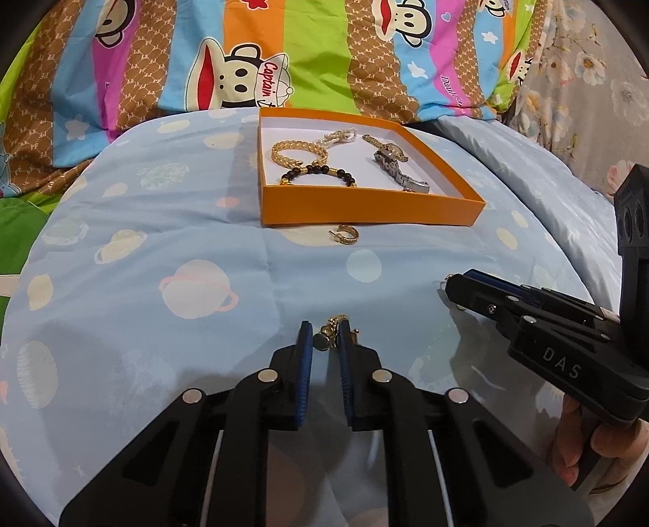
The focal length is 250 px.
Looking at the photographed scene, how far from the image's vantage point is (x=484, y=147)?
383 millimetres

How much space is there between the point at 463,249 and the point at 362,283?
0.110 meters

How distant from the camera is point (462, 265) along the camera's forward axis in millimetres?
182

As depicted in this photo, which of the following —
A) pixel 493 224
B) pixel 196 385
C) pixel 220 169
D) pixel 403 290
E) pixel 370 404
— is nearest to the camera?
pixel 370 404

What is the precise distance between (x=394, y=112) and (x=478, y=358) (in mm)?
516

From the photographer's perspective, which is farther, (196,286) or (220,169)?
(220,169)

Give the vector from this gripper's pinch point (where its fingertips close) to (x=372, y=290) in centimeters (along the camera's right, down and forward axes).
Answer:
(3.0, -1.8, 2.2)

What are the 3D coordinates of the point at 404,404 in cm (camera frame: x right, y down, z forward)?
(2.4, 4.2, 6.2)

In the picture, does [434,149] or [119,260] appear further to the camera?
[434,149]

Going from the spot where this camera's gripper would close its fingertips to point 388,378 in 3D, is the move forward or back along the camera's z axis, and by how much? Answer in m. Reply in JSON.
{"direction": "back", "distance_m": 0.055}

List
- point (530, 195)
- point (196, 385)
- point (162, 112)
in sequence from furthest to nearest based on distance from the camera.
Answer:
1. point (162, 112)
2. point (530, 195)
3. point (196, 385)

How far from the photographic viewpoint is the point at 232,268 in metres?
0.144

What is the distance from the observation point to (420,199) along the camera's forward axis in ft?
0.591

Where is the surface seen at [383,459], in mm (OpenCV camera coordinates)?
(28, 92, 88)

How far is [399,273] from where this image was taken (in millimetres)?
165

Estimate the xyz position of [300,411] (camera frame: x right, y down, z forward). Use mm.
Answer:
(-7, 46, 67)

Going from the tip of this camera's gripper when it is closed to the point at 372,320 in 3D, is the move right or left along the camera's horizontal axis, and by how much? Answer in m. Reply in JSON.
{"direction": "right", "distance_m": 0.028}

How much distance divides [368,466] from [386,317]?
0.085 m

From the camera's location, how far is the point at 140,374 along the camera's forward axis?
0.091m

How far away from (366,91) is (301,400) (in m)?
0.559

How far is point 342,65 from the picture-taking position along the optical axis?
0.414 metres

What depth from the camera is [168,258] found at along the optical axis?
13.9 centimetres

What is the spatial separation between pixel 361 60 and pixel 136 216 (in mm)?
537

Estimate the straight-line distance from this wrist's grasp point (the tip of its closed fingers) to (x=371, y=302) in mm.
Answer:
35

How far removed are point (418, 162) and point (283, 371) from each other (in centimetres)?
30.5

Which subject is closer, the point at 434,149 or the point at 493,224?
the point at 493,224

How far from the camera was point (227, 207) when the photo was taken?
17.8 cm
